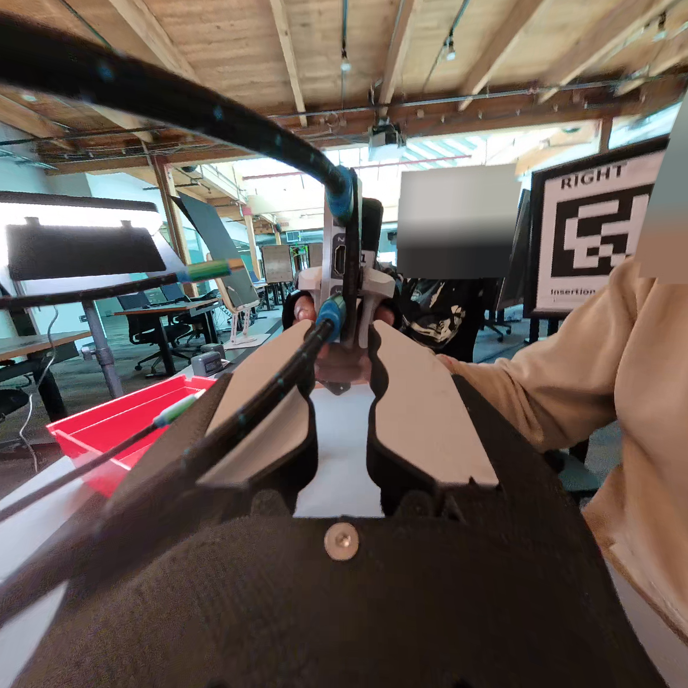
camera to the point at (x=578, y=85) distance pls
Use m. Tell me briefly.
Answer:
Roughly 3.82 m from the viewpoint.
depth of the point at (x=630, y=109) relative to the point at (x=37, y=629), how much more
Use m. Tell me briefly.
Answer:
4.01 m more distance.
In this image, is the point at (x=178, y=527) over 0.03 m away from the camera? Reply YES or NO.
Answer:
YES
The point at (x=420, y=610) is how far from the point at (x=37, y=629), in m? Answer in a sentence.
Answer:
My estimate is 0.42 m.
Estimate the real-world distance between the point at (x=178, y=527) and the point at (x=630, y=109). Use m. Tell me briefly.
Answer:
Roughly 6.95 m.
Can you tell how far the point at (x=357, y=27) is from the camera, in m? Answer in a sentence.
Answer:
It's about 3.11 m away.
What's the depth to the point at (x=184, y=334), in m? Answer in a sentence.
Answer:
The point at (x=184, y=334) sits about 3.62 m away.
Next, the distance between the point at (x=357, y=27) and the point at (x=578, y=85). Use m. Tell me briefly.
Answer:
roughly 3.04 m
